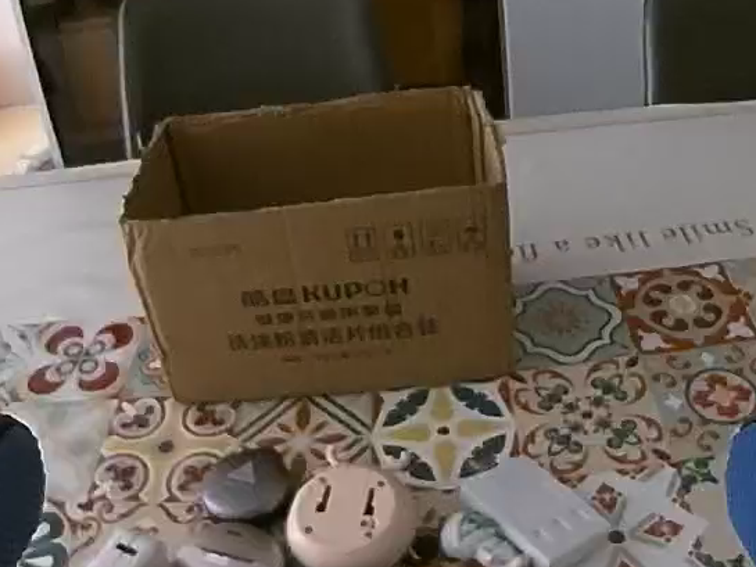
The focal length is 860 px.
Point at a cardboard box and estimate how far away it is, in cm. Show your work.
Pixel: (305, 250)
Opposite edges: (130, 267), (508, 227)
Size in pixels = √((508 − 130)² + (267 − 227)²) = 380 px
Actual size ≈ 22.7 cm
Depth = focal length × actual size ÷ size in pixels = 860 × 22.7 ÷ 380 = 51.4 cm
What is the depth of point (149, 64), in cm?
117.3
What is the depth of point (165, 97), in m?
1.181
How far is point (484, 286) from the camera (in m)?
0.509
